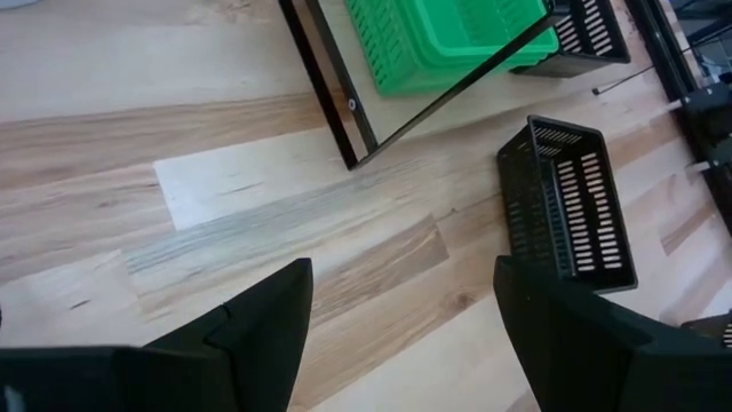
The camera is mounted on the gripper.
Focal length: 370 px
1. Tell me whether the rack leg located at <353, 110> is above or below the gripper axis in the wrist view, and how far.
3.3 cm up
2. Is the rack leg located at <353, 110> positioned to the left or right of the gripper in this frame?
left
